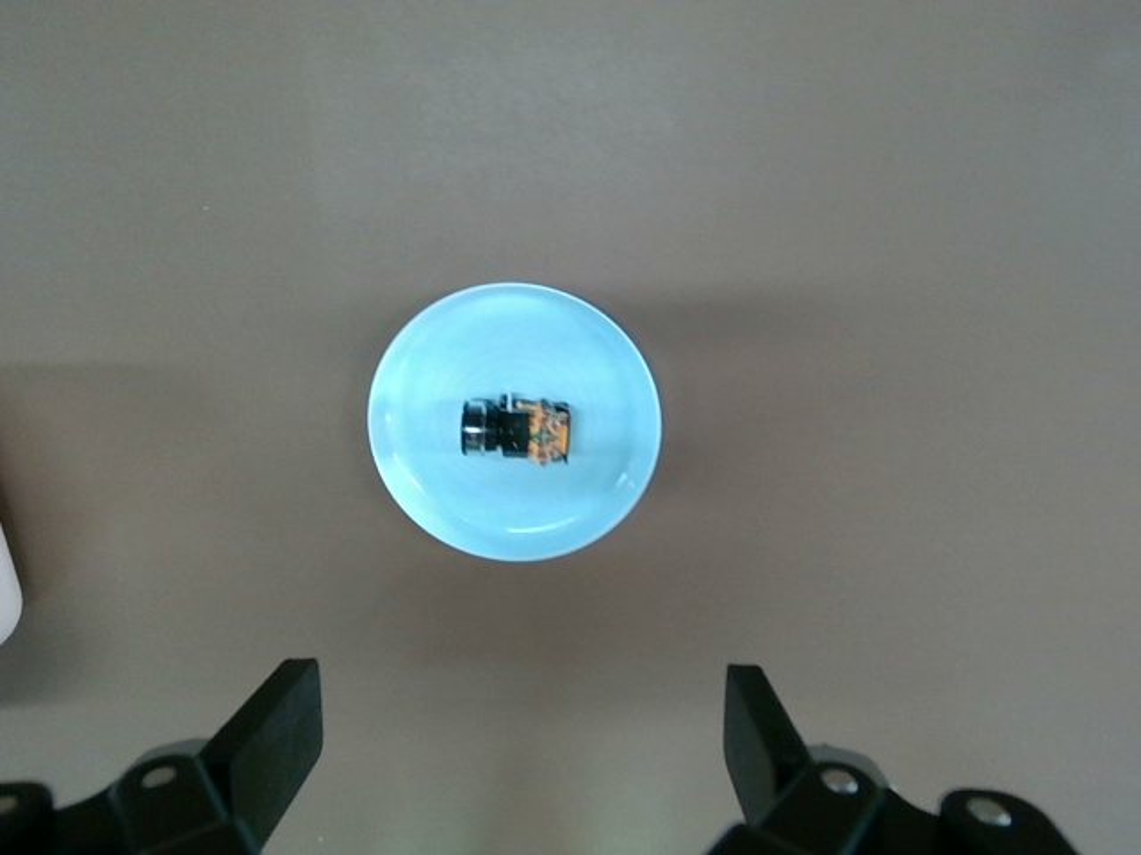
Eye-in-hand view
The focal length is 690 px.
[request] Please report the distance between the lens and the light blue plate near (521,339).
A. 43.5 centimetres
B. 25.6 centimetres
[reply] A
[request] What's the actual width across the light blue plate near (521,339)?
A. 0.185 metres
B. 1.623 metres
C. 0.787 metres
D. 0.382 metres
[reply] A
